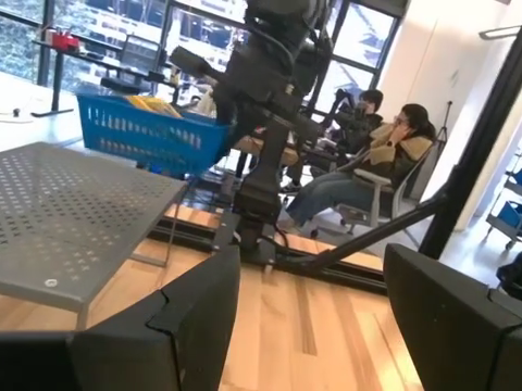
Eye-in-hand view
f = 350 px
In the left-right direction, how far is the rack at (34, 218) from the fingers, in cm? Reply in plain English.
The lateral move that lines the hand up with the rack at (34, 218) is 25.8 cm to the left.
If the end effector travels 30 cm straight along where it's pointed, does it stop short of the rack at (34, 218)?
No.
